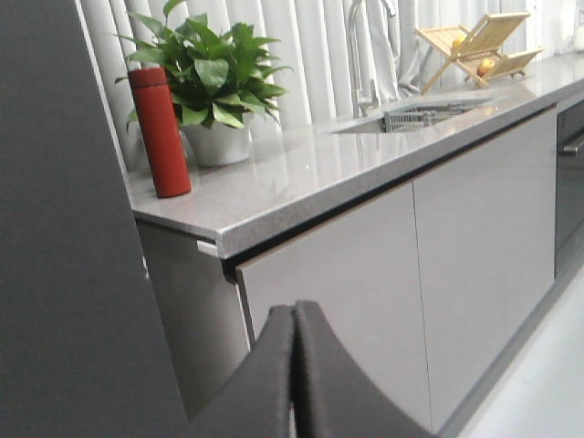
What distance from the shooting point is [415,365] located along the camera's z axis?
1.028 m

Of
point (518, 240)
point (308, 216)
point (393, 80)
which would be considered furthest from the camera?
point (393, 80)

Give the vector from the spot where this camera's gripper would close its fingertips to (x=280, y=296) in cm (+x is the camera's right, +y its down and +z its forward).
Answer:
(-2.4, 10.3, 57.9)

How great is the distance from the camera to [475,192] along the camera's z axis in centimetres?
115.7

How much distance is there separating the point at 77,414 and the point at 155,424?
9.3 centimetres

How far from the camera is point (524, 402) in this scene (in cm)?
133.8

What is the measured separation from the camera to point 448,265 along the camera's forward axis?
3.576 feet

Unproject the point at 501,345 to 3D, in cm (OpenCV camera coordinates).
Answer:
(64.4, 42.5, 140.9)

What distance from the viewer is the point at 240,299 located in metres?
0.653

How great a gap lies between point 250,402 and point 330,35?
5.493ft

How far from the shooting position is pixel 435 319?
42.26 inches

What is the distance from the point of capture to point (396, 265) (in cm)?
93.1

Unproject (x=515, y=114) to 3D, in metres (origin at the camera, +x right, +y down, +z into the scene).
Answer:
(0.619, -0.268, 1.269)

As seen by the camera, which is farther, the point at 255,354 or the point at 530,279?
the point at 530,279

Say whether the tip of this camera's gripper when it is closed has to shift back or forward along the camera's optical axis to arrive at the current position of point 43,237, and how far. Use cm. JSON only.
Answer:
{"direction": "forward", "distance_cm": 28.8}

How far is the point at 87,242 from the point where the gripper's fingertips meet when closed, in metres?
0.378

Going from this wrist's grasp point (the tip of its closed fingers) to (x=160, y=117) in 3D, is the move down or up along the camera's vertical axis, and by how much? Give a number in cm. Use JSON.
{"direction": "up", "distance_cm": 19.4}

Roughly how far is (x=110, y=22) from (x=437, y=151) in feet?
2.639

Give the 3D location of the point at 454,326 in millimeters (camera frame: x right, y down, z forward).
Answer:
(408, 299, 1150)

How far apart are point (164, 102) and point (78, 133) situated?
38.9 cm

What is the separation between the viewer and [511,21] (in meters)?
1.914

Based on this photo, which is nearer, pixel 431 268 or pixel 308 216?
pixel 308 216

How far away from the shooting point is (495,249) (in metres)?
1.296

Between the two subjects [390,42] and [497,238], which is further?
[390,42]

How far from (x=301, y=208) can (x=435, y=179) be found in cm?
43.1

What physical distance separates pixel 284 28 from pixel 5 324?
1298 mm

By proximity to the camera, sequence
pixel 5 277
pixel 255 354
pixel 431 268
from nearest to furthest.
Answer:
pixel 255 354, pixel 5 277, pixel 431 268
